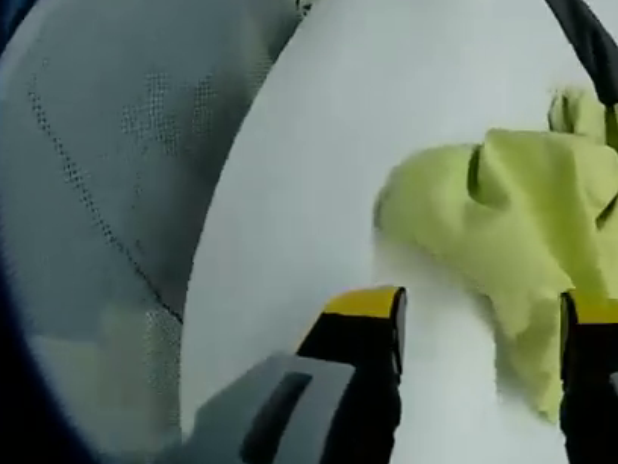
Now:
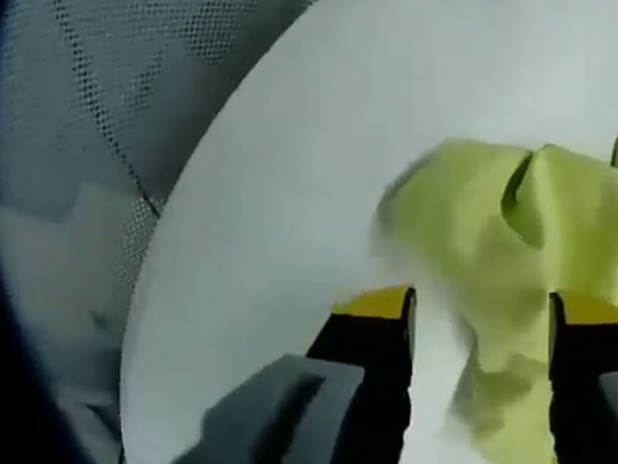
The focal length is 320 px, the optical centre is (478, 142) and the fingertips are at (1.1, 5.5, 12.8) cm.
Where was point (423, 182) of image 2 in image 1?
[401, 192]
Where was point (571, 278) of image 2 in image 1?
[548, 233]
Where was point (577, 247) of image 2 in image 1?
[543, 205]
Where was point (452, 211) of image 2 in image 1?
[432, 208]
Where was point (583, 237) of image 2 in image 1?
[545, 195]
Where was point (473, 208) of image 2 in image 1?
[447, 201]
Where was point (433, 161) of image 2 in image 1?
[404, 174]
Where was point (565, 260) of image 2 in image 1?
[537, 218]
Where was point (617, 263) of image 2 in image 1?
[583, 209]
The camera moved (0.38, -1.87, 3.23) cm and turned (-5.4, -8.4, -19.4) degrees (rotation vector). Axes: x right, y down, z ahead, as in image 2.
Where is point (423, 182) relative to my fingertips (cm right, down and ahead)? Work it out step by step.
In image 1: (401, 192)
Lens distortion: small
With the camera's turn undone = (401, 192) rotated by (5.4, 8.4, 19.4) degrees = (442, 141)
Parallax in y = 141 - 182 = -41 px
Pixels from centre = 141 - 142 = -1 px
Depth = (focal length * move down - pixels from centre * move ahead) / parallax = (320 * (-1.87) - (-1) * 3.23) / (-41) = (-598.4 - (-3.23)) / (-41) = -595.17 / (-41) = 14.5 cm
Right of the camera = (x - centre x) * depth / focal length = (423 - 478) * 14.5 / 320 = -2.5 cm
Down from the camera = (y - centre y) * depth / focal length = (182 - 142) * 14.5 / 320 = 1.8 cm
From the fingertips = (right, down, depth) - fingertips = (-2.5, 1.8, 14.5) - (1.1, 5.5, 12.8) = (-3.6, -3.7, 1.7) cm
Between the fingers? no
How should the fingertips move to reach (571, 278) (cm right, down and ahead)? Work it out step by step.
In image 1: (548, 233)
Lens distortion: too large to triangulate
Estimated depth ≈ 15.3 cm
Right of the camera ≈ 4.9 cm
Down from the camera ≈ 7.1 cm
From the fingertips = (right, down, depth) - fingertips = (4.9, 7.1, 15.3) - (1.1, 5.5, 12.8) = (3.8, 1.6, 2.5) cm
Between the fingers? no
